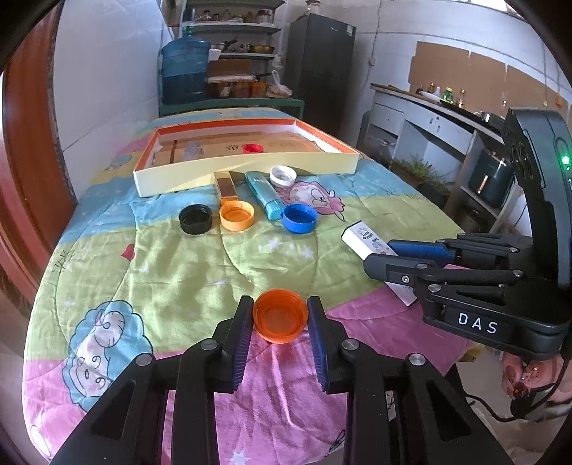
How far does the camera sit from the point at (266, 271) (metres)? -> 0.156
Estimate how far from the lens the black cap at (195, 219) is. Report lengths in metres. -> 0.184
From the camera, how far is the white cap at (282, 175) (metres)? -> 0.261
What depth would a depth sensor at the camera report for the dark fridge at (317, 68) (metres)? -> 1.657
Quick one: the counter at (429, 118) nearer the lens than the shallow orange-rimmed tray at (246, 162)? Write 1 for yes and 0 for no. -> 0
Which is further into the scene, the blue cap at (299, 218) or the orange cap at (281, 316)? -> blue cap
